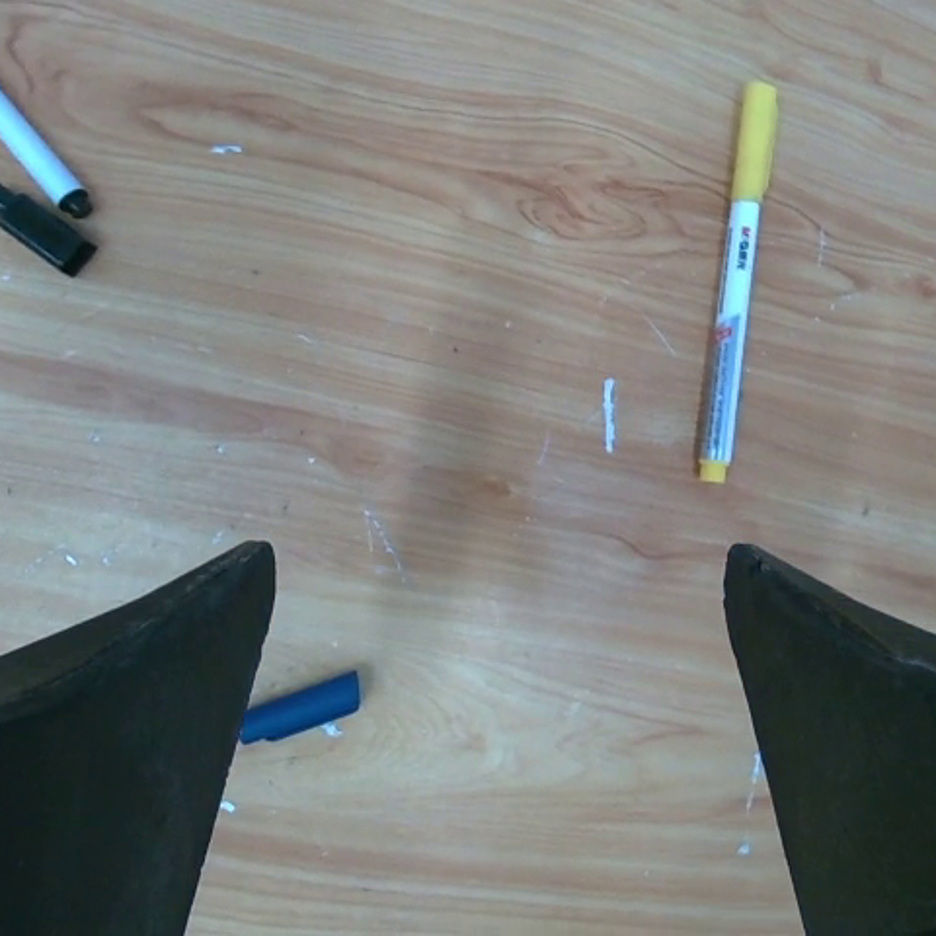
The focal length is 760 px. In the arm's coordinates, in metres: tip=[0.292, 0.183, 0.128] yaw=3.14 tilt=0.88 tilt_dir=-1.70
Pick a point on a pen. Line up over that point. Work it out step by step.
Pen: pixel (757, 125)
Spot straight below the gripper: (431, 520)
Error right in the image ~ 0.113 m
Error up in the image ~ 0.139 m
Image right, in the arm's axes = (cos(yaw), sin(yaw)) = (cos(3.14), sin(3.14)) = (-1.000, 0.002)
Image up, in the arm's axes = (-sin(yaw), cos(yaw)) = (-0.002, -1.000)
Move = error right * image right + error up * image up = 0.113 * (-1.000, 0.002) + 0.139 * (-0.002, -1.000) = (-0.113, -0.139) m
Goal = tip + move = (0.292, 0.183) + (-0.113, -0.139) = (0.179, 0.044) m
Distance to move = sqrt((-0.113)**2 + (-0.139)**2) = 0.179 m
Lined up to begin with (within 0.02 m)? 0.179 >= 0.02, so no
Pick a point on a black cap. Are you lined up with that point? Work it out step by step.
Black cap: pixel (43, 233)
Spot straight below the gripper: (431, 520)
Error right in the image ~ -0.120 m
Error up in the image ~ 0.090 m
Image right, in the arm's axes = (cos(yaw), sin(yaw)) = (cos(3.14), sin(3.14)) = (-1.000, 0.002)
Image up, in the arm's axes = (-sin(yaw), cos(yaw)) = (-0.002, -1.000)
Move = error right * image right + error up * image up = -0.120 * (-1.000, 0.002) + 0.090 * (-0.002, -1.000) = (0.120, -0.090) m
Goal = tip + move = (0.292, 0.183) + (0.120, -0.090) = (0.412, 0.093) m
Distance to move = sqrt(0.120**2 + (-0.090)**2) = 0.150 m
Lined up (within 0.02 m)? 0.150 >= 0.02, so no
